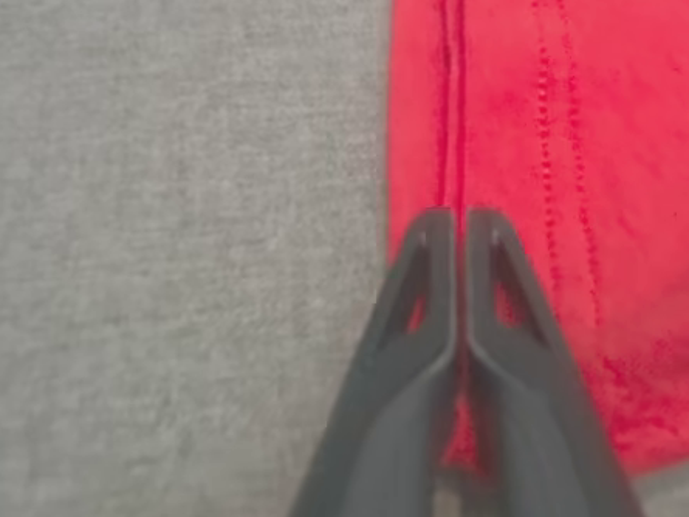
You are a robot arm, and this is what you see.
Input: what depth is the spot at column 106, row 401 at
A rough figure will do. Don't use digits.
Output: Eleven centimetres
Input: What's the spatial distance between the spot at column 319, row 167 and the spot at column 178, row 171? A rough figure will do. Don't use digits.
Output: Two centimetres
Input: how far away is the spot at column 438, row 146 from the spot at column 130, row 333
A rough figure will do. Don't use digits.
Output: Five centimetres
Input: Is the spot at column 319, row 167 at less than 21 centimetres from the camera? Yes or no?
Output: Yes
Input: what is distance of the spot at column 438, row 146 to the camera
A rough figure will do. Don't use digits.
Output: Thirteen centimetres
